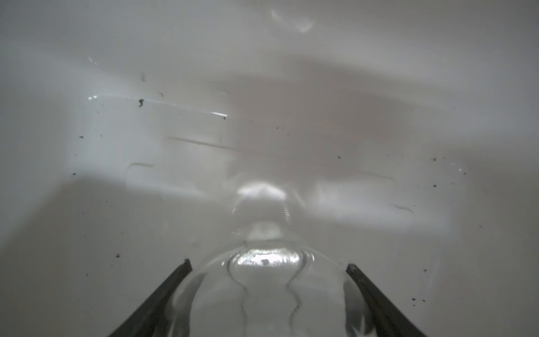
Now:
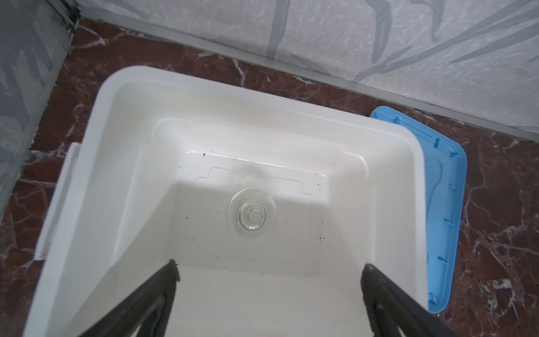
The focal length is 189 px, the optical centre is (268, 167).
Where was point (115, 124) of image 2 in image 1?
out of view
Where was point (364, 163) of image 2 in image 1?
out of view
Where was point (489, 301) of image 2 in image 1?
out of view
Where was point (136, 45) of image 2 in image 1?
out of view
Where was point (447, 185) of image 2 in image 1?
out of view
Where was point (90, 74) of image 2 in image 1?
out of view
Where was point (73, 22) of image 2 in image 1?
out of view
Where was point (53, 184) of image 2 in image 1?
out of view
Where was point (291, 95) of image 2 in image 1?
out of view
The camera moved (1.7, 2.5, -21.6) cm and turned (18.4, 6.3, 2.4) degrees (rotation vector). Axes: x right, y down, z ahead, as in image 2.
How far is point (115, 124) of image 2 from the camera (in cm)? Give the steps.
Match in image 1: out of view, so can't triangulate
Estimated depth ≈ 16.8 cm
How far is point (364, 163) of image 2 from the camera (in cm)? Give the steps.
Match in image 1: out of view, so can't triangulate
Estimated depth ≈ 27.2 cm
